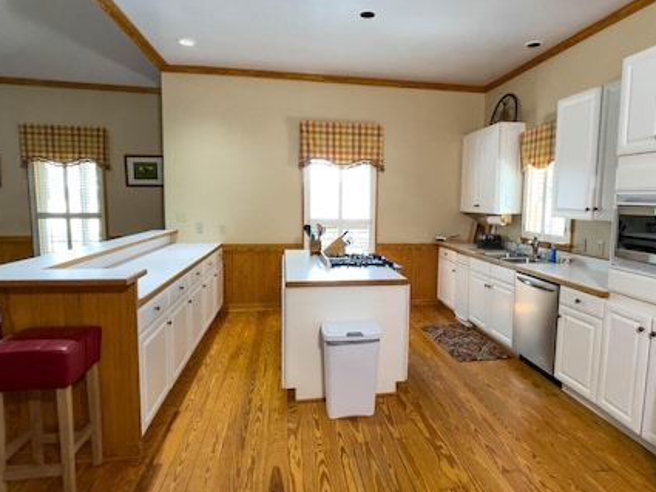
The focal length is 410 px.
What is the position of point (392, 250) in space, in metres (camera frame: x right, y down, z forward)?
(0.85, 0.06, 5.18)

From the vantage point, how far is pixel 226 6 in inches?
128

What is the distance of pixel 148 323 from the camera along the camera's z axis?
2353 mm

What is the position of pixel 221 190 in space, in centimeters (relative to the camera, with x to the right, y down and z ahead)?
(-122, -65, 493)

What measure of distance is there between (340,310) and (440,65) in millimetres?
3077

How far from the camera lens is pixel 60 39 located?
14.5ft

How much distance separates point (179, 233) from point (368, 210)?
2247mm

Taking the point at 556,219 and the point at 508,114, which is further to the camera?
the point at 508,114

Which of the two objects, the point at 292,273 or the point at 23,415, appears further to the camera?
the point at 292,273

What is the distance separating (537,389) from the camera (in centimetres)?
288

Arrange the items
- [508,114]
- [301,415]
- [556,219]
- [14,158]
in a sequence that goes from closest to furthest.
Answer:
[301,415] < [556,219] < [508,114] < [14,158]

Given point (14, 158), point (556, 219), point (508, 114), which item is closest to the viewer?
point (556, 219)

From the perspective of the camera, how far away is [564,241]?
140 inches

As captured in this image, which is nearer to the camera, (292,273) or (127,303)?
(127,303)

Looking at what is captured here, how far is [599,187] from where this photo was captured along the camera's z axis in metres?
2.84

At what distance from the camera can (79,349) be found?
1.92m

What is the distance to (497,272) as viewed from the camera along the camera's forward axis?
361cm

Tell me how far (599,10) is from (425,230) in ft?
9.43

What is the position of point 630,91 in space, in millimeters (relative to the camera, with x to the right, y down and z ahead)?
(1774, -902, 2265)

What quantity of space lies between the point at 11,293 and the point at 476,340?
3.54 metres

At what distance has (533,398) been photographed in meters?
2.75

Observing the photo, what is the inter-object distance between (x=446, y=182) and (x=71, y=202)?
4.94 metres

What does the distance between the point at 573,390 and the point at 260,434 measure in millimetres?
2113
